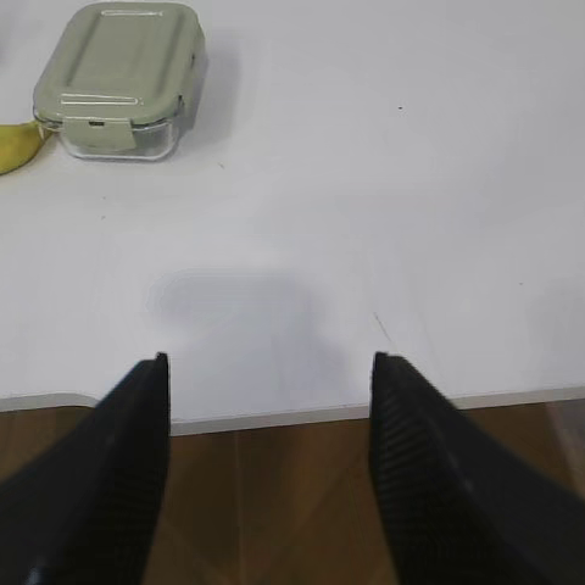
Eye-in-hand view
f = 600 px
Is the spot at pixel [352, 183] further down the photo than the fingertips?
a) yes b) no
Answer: b
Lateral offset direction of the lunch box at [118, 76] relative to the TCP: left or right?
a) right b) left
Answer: b
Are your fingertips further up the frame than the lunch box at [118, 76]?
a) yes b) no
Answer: b
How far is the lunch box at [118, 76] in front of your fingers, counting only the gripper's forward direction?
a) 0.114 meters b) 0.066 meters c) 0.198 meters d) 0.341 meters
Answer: d
